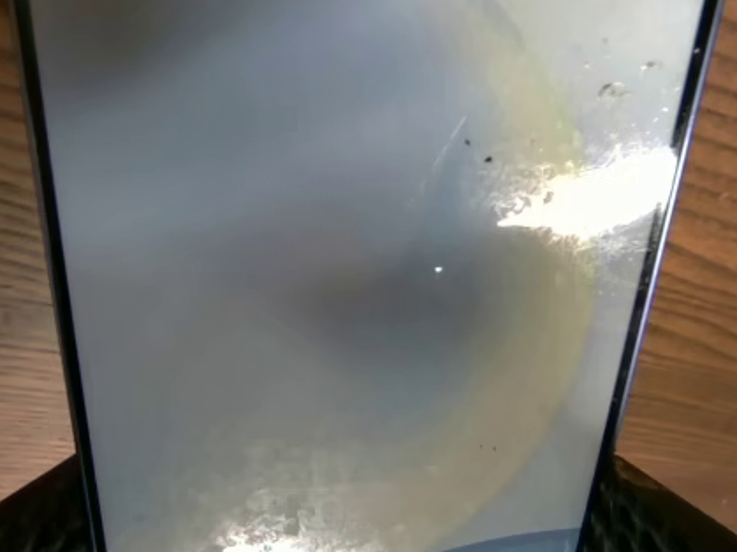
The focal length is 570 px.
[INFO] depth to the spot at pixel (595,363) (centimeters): 8
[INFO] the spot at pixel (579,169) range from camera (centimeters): 7
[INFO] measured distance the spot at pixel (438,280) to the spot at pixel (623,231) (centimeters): 2
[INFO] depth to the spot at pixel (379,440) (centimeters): 7
